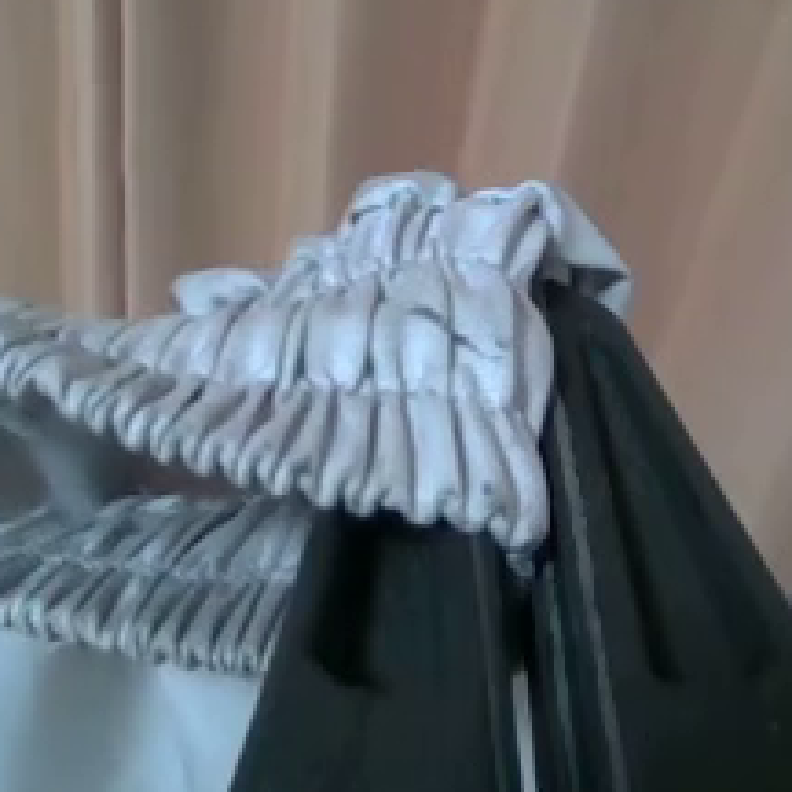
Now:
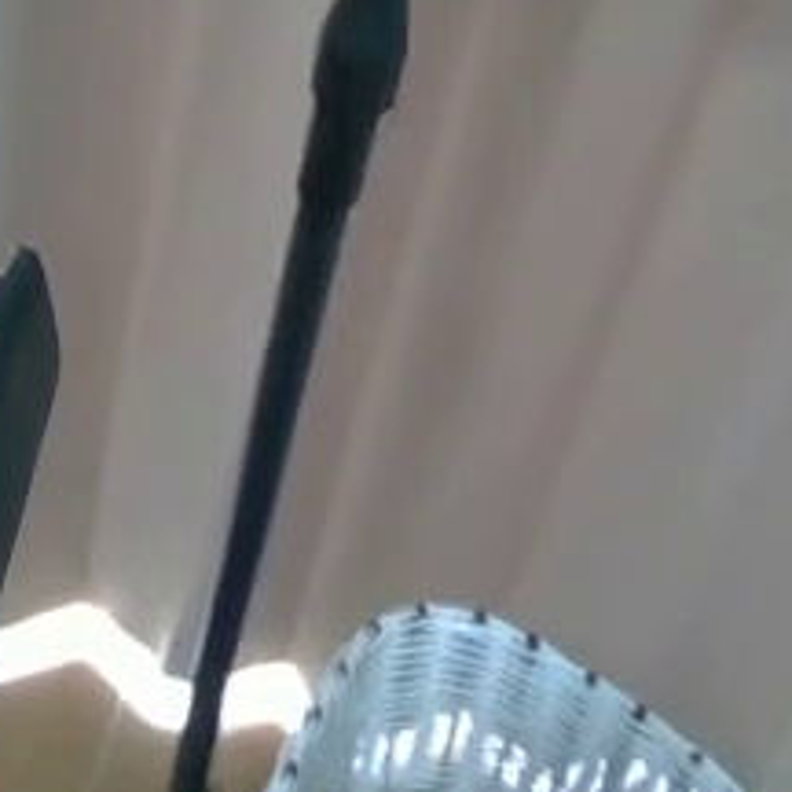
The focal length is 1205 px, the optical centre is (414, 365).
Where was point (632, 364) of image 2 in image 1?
out of view
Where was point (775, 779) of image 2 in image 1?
out of view
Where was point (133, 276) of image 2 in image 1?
[660, 353]
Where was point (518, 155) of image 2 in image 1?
out of view
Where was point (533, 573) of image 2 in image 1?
out of view
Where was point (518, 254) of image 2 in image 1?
out of view
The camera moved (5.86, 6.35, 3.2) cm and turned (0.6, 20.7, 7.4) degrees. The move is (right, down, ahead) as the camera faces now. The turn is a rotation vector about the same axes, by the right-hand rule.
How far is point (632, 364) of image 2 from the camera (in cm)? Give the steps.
In image 1: out of view, so can't triangulate
Depth by eye ≈ 95.7 cm
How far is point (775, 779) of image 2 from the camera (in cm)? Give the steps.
In image 1: out of view, so can't triangulate
Depth by eye ≈ 111.4 cm
